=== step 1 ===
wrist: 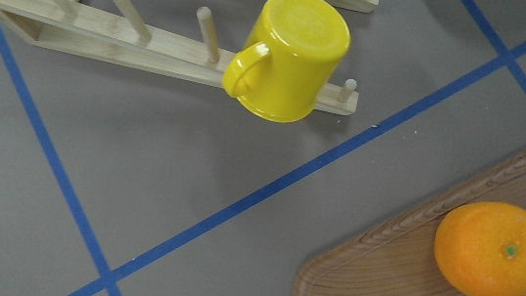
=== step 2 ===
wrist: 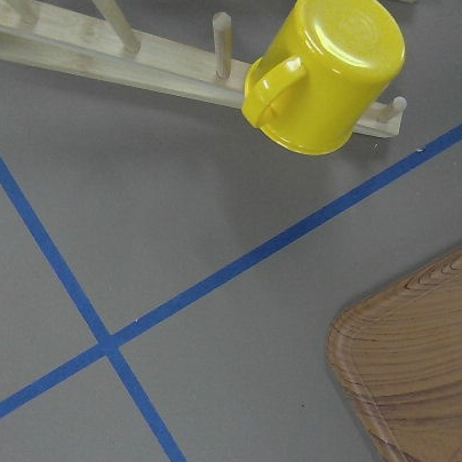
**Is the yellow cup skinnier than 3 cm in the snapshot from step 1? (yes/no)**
no

